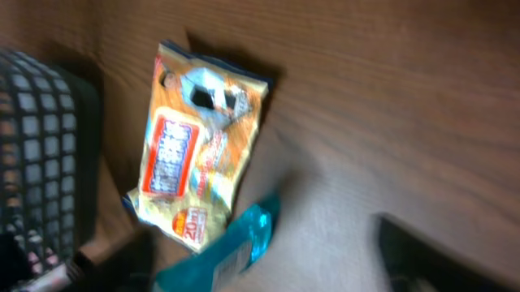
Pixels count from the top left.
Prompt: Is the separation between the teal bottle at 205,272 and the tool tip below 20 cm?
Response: Yes.

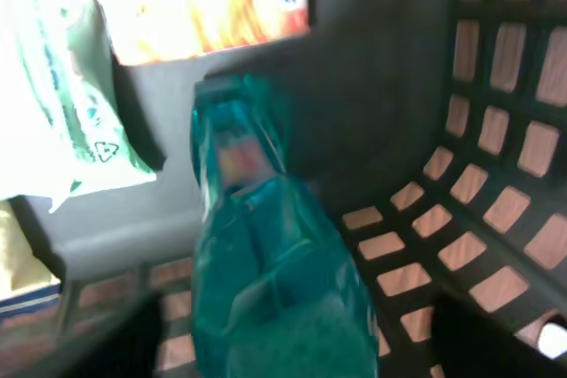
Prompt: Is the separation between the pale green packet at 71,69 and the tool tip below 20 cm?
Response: Yes.

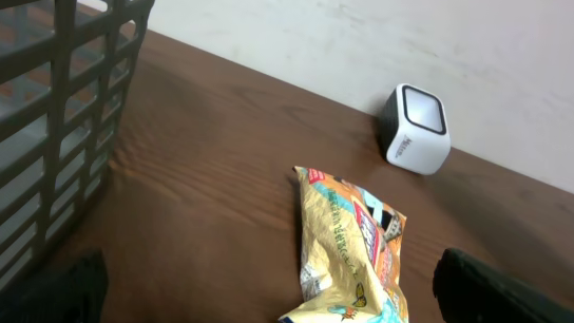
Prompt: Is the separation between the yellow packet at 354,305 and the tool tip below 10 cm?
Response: No.

